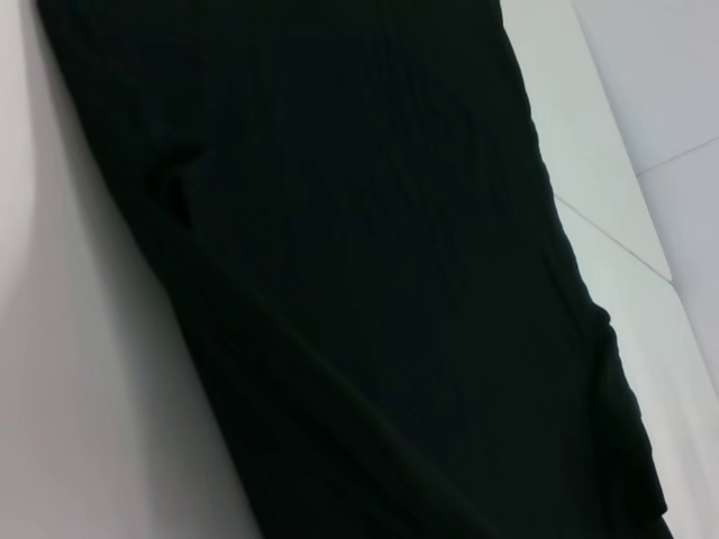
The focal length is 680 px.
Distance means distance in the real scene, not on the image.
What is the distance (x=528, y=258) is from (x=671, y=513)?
250mm

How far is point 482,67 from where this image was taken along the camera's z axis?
24.37 inches

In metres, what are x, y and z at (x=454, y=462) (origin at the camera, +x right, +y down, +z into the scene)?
(0.051, 0.094, 0.341)

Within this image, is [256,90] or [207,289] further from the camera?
[256,90]

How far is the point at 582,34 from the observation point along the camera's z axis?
43.76 inches

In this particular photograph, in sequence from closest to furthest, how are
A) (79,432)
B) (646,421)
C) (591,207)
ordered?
(79,432) → (646,421) → (591,207)

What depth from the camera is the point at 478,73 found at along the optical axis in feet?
1.983

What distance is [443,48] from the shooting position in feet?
1.834

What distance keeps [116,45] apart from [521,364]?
308mm

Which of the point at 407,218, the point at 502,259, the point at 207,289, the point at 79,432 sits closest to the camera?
the point at 79,432

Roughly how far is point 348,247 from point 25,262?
6.49 inches

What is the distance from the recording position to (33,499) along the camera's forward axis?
0.182 metres

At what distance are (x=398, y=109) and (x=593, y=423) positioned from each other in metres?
0.267

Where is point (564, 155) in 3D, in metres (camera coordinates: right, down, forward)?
(0.232, -0.129, 0.751)

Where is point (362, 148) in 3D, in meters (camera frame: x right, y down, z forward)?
(0.006, -0.071, 0.391)

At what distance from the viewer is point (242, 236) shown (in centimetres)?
28.1

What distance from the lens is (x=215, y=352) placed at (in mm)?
245

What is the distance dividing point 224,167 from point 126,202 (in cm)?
5.7

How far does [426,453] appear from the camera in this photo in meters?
0.325

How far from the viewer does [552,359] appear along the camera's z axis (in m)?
0.489

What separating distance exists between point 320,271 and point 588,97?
78.1cm

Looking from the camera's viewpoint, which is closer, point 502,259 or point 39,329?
point 39,329

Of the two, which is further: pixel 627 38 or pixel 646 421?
pixel 627 38
